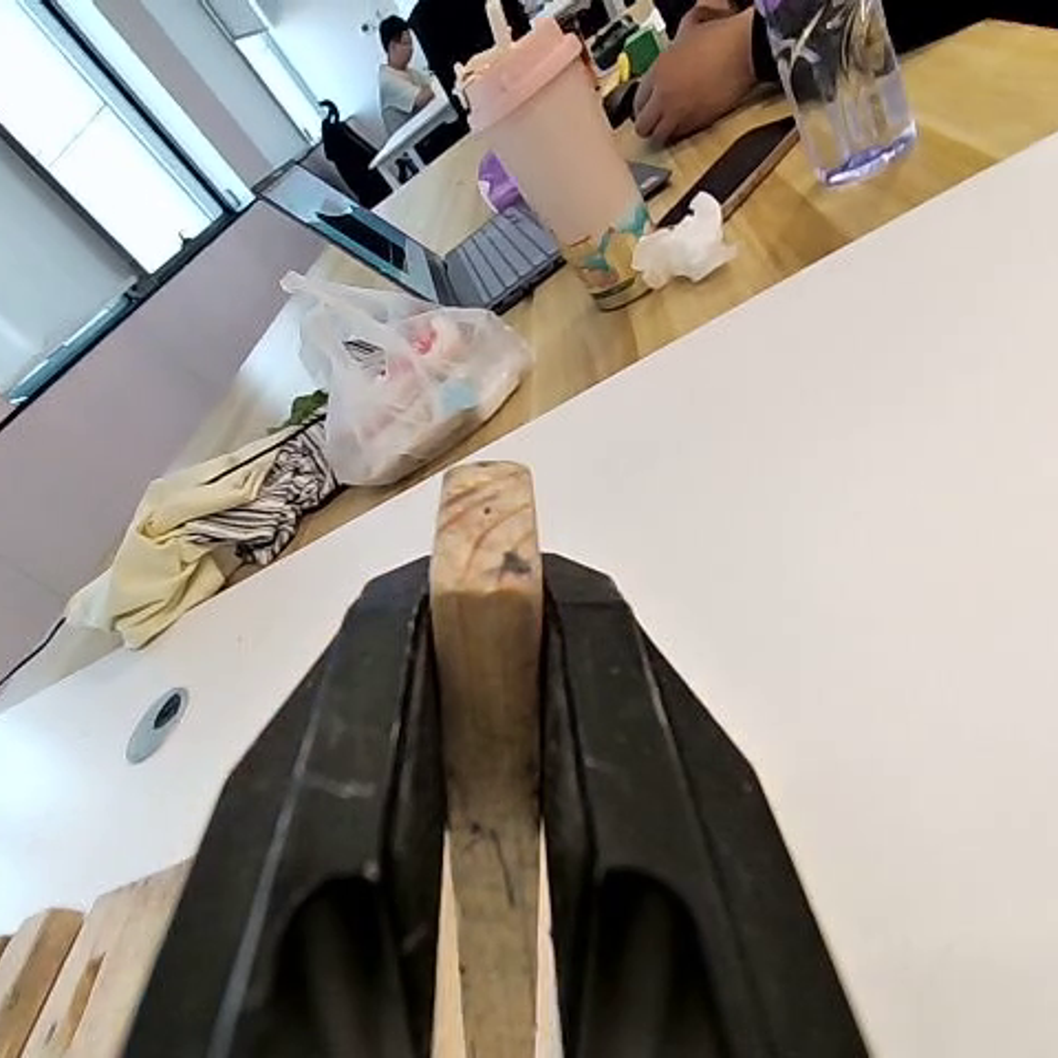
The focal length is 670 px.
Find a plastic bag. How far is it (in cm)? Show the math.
Position in the image: (413, 373)
Opposite edges: (319, 384), (511, 332)
Size in the image = √((511 − 319)² + (384 − 332)²) = 199 px
Physical size ≈ 15.6 cm
Distance = focal length × physical size ÷ size in the image = 670 × 15.6 ÷ 199 = 52.5 cm
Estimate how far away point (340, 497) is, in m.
0.594
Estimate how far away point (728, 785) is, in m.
0.060
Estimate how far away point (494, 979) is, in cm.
10.2
